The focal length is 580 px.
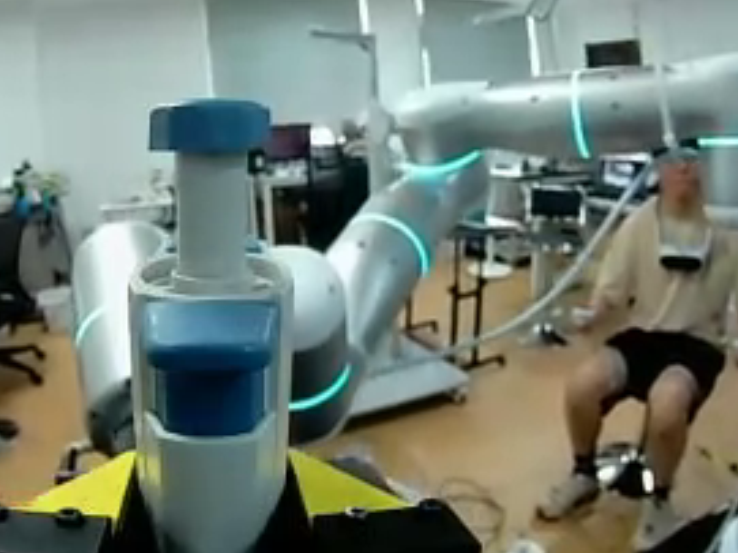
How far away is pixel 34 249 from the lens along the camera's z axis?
3274mm

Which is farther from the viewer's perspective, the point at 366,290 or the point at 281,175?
the point at 281,175

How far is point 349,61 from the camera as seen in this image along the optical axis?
576.3cm

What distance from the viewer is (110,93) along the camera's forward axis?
15.160ft

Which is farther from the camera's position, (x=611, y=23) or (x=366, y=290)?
(x=611, y=23)

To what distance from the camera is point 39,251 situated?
337.9cm

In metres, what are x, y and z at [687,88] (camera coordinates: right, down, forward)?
(0.355, -0.184, 0.530)

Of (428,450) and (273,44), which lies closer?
(428,450)

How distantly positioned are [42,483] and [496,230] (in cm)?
220.8

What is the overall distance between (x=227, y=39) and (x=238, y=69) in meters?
0.316

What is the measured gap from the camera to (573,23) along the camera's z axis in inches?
261.58

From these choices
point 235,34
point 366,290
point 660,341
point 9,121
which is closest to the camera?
point 366,290

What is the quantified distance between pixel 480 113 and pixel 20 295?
282.9 cm

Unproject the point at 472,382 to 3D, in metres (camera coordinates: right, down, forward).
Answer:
(0.517, 0.509, 2.764)

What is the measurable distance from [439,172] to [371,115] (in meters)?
1.730

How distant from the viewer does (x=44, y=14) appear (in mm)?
4138

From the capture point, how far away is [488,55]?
6.414m

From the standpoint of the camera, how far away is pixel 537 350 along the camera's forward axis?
3101 mm

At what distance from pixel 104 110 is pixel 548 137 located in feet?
16.102

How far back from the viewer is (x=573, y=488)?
5.856 ft

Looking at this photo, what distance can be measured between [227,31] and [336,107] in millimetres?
1377

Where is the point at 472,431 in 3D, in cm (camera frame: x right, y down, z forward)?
(45.0, 63.3, 232.5)

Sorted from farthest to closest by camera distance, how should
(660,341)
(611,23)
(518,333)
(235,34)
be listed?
1. (611,23)
2. (235,34)
3. (518,333)
4. (660,341)
